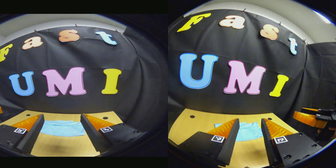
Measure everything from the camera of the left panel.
how far apart the shirt at column 63, row 127 and the point at column 87, row 94
Roughly is fine. Spell it out.
Answer: forty-two centimetres
How far does the point at column 123, row 89 lie from the point of view of this shot? Roughly is fine. Spell it out.
Answer: seventy-six centimetres
Identify the one closer to the camera: the shirt at column 63, row 127 or the point at column 116, row 105.
Answer: the shirt at column 63, row 127
How much is the distance from the point at column 83, row 100 to the point at column 9, row 38? Roughly is fine. Spell it out.
Answer: one hundred twenty-six centimetres
Work out how far the point at column 7, row 78 is from the camera's viewpoint. Roughly is fine. Spell it out.
Answer: forty-five centimetres
Quick one: the point at column 83, row 100 or the point at column 68, row 59, which is farther out from the camera?
Answer: the point at column 83, row 100
